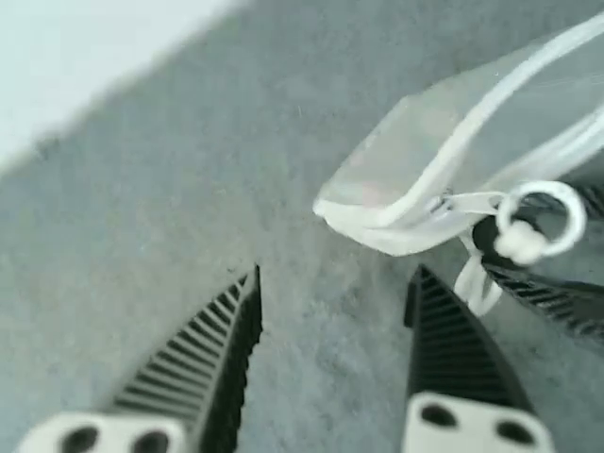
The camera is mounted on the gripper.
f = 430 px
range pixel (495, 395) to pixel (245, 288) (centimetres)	6.9
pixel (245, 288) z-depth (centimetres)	12.3
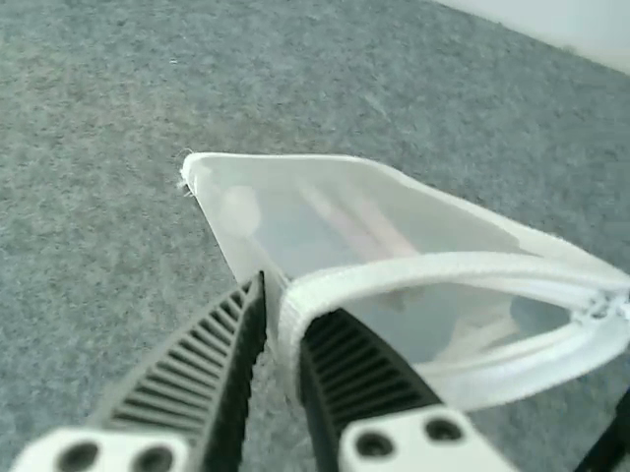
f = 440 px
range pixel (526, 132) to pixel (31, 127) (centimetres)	40.4
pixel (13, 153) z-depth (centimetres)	31.0
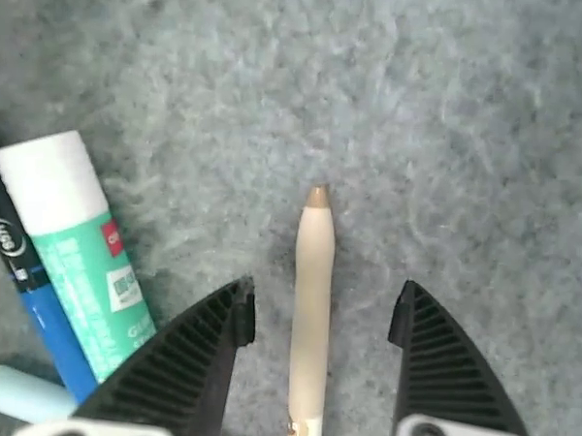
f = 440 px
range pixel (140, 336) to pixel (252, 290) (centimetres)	3.4
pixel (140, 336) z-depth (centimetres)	12.3
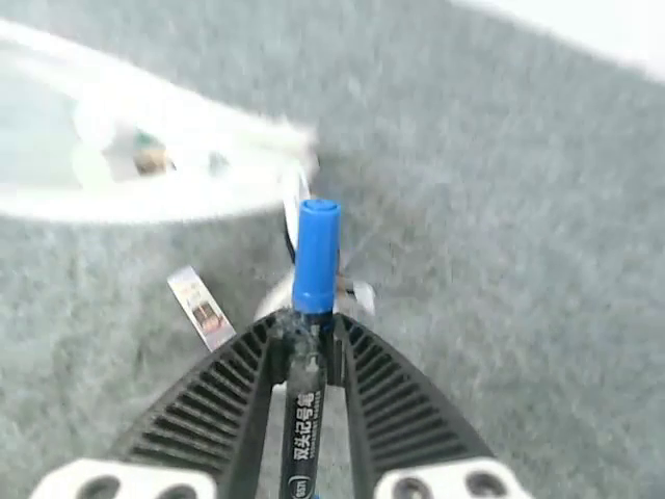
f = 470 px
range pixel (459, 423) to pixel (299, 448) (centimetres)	5.7
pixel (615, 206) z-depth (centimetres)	36.0
